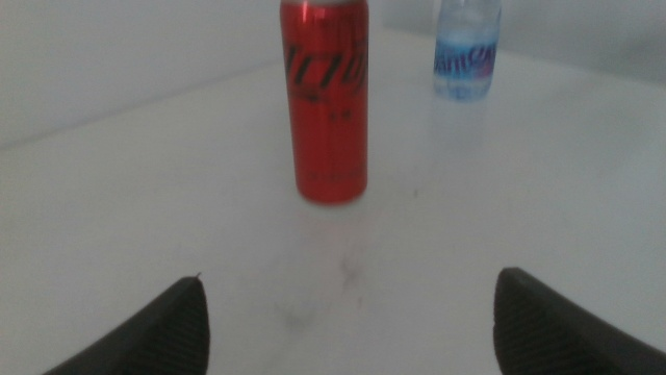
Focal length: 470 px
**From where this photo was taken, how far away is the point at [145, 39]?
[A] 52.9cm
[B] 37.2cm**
[A]

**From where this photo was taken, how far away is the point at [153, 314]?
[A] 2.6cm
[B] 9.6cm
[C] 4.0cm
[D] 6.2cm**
[B]

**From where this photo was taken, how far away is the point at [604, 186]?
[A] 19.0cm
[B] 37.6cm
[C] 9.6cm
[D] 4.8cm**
[B]

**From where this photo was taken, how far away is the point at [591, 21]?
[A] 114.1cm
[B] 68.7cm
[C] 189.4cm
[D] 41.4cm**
[B]

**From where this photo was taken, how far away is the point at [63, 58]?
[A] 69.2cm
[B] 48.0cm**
[B]

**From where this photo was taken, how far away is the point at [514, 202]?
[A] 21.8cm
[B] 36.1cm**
[B]

